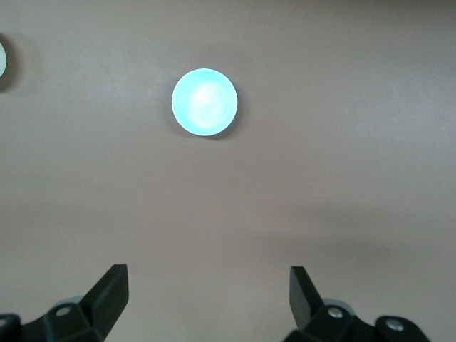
(1) Give the depth of the blue bowl near x=204, y=97 relative to the camera. Measure in inches. Reply in plain English.
Solution: The blue bowl near x=204, y=97 sits about 21.1 inches away.
(2) how wide the blue bowl near x=204, y=97 is? Measure in inches. Reply in plain English.
Solution: Maybe 4.8 inches.
